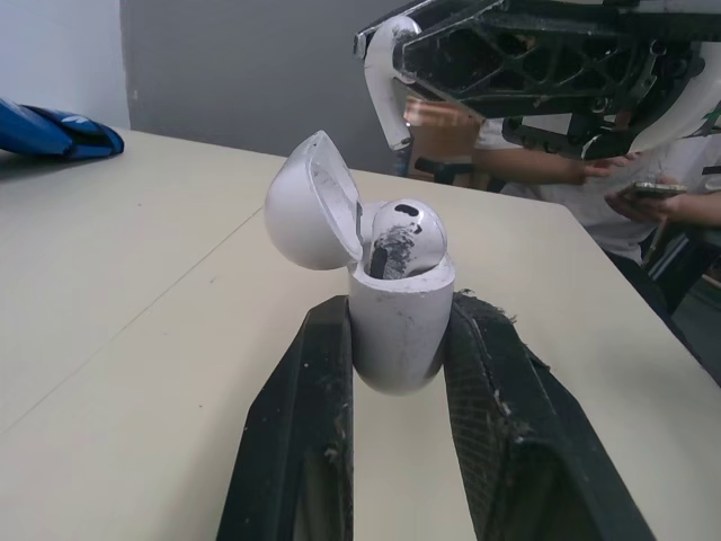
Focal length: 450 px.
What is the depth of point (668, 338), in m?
0.350
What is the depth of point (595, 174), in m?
0.925
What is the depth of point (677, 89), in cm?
12.0
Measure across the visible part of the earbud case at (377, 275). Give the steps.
Actual size ≈ 4.9 cm
Endpoints: (295, 150), (439, 369)
Size in the image = sqrt((439 - 295)^2 + (369 - 150)^2) = 262 px
